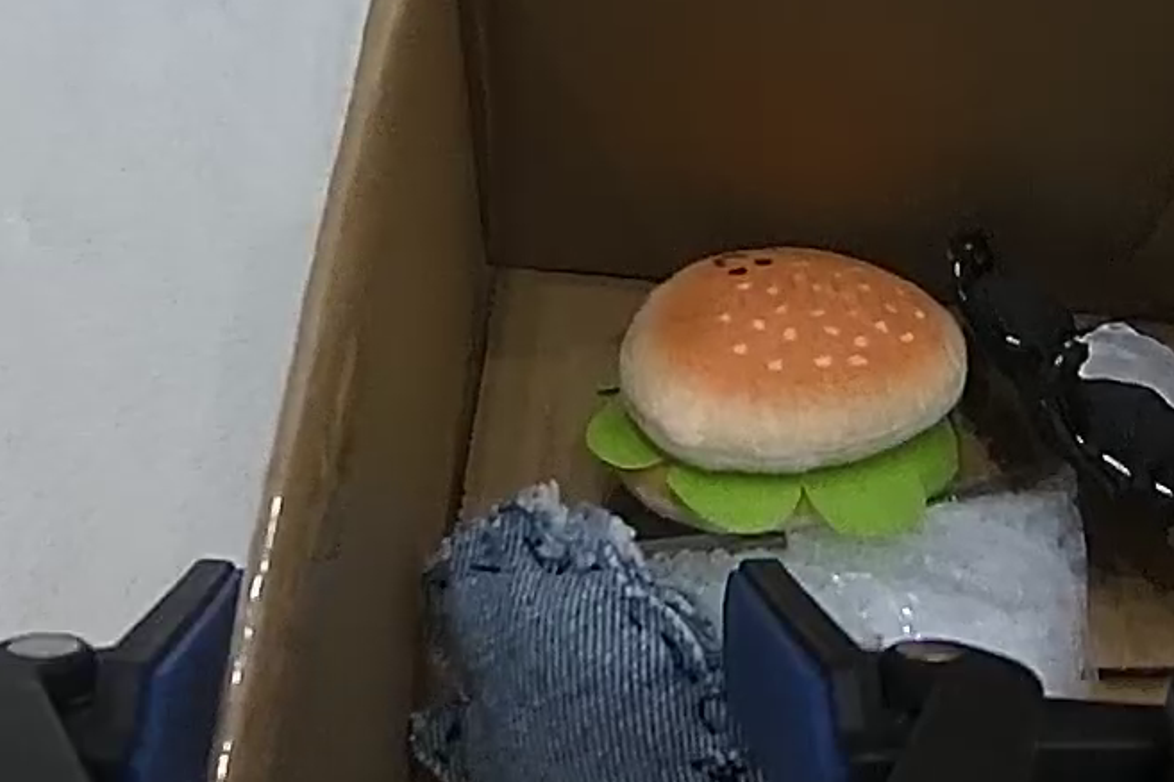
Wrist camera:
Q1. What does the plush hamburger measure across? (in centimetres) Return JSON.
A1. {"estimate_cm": 4.8}

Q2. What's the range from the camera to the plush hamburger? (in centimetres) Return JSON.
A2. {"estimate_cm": 17.1}

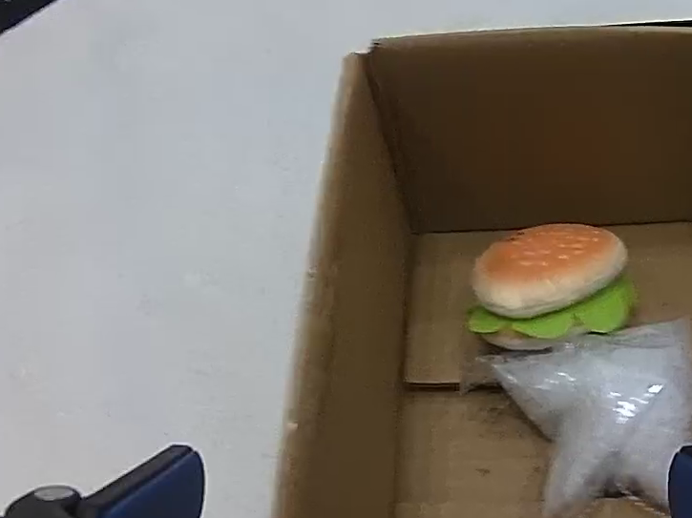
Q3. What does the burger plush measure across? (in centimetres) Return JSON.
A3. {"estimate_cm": 4.6}

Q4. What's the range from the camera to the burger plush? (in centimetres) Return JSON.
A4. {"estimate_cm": 20.6}

